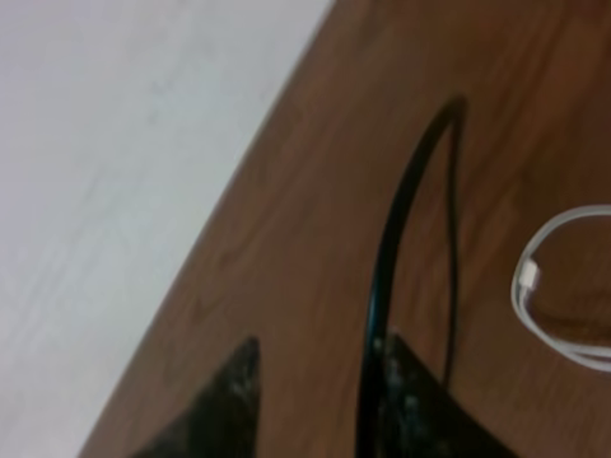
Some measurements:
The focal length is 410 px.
Need the farther of point (470, 46) and point (70, 153) from the camera.
point (70, 153)
distance camera point (439, 83)
Answer in cm. Digits only.
38.8
How do point (586, 375) and point (452, 330) compare, which is closer to the camera?
point (586, 375)
If I drew a straight line from point (586, 375) to point (452, 330), how long would it be (cm)? Digits only.
9.0
Estimate the camera's range to point (399, 69). Answer in cm. Digits only.
42.7
Could you estimate how far point (266, 428) is from the camera (cm)? Digits only.
41.2
